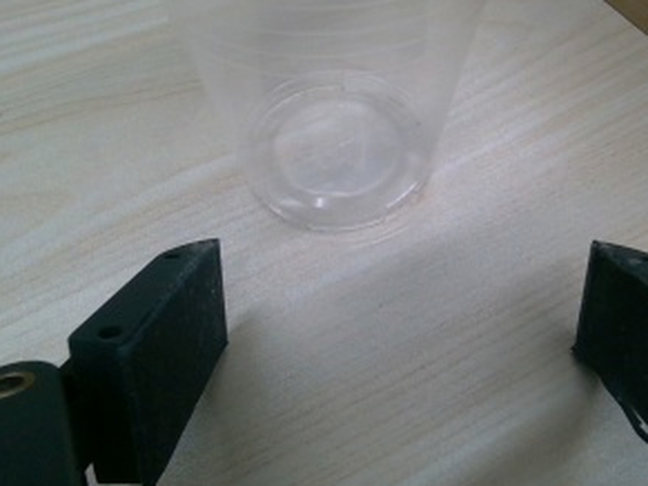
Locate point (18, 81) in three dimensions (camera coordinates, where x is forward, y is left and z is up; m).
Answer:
(0.151, 0.090, 0.048)

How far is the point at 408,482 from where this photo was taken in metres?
0.089

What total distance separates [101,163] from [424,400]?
0.333 ft

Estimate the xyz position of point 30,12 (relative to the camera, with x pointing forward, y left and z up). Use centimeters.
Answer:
(16.8, 9.7, 7.6)

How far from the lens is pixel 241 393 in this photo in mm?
100

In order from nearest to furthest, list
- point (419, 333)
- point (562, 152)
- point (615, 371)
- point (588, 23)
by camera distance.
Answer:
point (615, 371) < point (419, 333) < point (562, 152) < point (588, 23)

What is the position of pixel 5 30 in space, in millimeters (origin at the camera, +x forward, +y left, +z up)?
(164, 102, 68)

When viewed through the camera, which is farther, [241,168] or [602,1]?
[602,1]

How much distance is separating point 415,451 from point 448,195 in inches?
2.40

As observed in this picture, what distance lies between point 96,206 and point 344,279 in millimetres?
66

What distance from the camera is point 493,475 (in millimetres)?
88

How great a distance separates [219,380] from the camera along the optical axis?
0.334 feet

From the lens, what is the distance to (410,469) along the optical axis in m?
0.090

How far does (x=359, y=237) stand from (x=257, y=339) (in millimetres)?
34

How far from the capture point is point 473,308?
105 mm

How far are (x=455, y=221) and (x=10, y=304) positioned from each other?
104mm

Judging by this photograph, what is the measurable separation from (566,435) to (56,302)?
0.370 ft

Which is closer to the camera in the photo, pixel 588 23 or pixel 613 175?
pixel 613 175

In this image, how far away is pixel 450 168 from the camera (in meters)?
0.124

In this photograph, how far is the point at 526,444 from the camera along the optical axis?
3.55 inches

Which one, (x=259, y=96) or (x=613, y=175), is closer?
(x=259, y=96)

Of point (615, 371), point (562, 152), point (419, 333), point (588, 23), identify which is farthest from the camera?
point (588, 23)

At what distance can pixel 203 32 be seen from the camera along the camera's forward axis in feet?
0.235
